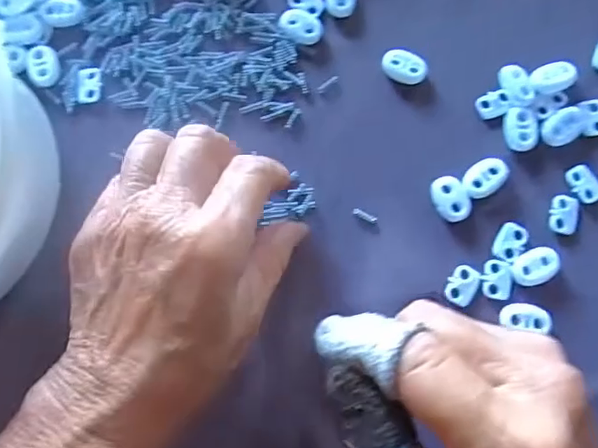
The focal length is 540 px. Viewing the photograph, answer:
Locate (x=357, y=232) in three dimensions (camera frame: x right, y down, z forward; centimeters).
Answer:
(2.9, 0.4, 26.8)

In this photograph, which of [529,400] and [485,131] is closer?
[529,400]

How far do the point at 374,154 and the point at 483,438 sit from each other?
15.4 cm

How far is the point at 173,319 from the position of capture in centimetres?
18.6

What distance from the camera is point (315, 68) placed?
0.924 ft

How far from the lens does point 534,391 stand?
16.4 centimetres

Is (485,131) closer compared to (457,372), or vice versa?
(457,372)

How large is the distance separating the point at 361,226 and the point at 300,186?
0.04 metres

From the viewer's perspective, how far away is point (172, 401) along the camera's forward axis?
0.624 ft

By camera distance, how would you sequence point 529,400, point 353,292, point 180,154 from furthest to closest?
point 353,292
point 180,154
point 529,400

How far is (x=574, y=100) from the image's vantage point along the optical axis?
0.906 feet

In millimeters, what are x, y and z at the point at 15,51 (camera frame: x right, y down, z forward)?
(-148, -90, 278)

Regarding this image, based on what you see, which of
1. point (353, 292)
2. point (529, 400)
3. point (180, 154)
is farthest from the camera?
point (353, 292)

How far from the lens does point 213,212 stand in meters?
0.20

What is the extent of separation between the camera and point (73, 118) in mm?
277

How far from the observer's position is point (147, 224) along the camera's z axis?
0.19m

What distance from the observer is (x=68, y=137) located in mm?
276

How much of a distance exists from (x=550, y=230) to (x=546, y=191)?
0.065 feet

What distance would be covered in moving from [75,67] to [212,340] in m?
0.17

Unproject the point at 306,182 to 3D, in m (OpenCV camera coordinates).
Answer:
(0.004, -0.021, 0.271)

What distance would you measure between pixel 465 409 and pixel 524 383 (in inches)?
0.88

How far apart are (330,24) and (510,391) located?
0.20 meters

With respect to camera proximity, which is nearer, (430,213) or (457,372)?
(457,372)
